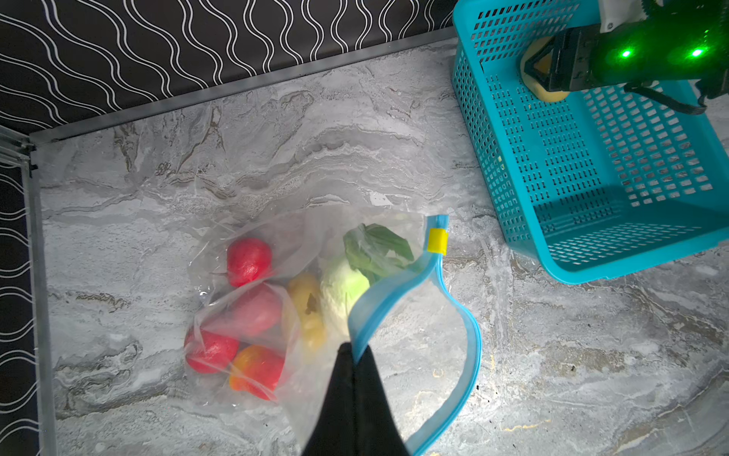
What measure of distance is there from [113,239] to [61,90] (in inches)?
8.39

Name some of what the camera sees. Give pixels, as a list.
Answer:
- zip-top bag (300, 236)
- light-blue zipper (471, 356)
- radish (342, 287)
- yellow slider (437, 240)

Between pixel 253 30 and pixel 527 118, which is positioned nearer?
pixel 253 30

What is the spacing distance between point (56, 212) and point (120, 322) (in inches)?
7.03

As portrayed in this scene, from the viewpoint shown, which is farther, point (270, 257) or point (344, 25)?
point (344, 25)

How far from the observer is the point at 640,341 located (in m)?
0.357

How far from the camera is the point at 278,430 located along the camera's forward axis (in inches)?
12.53

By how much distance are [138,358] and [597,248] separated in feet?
1.942

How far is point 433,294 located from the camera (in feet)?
1.176

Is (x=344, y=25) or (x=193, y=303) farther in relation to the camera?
(x=344, y=25)

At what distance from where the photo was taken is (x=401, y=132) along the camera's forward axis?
0.405 metres

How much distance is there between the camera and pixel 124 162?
377mm

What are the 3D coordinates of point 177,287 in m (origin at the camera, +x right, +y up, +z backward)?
(-0.245, -0.094, -0.346)

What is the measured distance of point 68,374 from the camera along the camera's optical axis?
32.1 centimetres

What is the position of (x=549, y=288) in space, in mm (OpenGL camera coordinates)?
(276, -101, -366)

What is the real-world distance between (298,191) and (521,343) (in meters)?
0.372

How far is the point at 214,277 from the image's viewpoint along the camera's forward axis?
1.150 ft

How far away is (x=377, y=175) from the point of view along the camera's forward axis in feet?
1.278
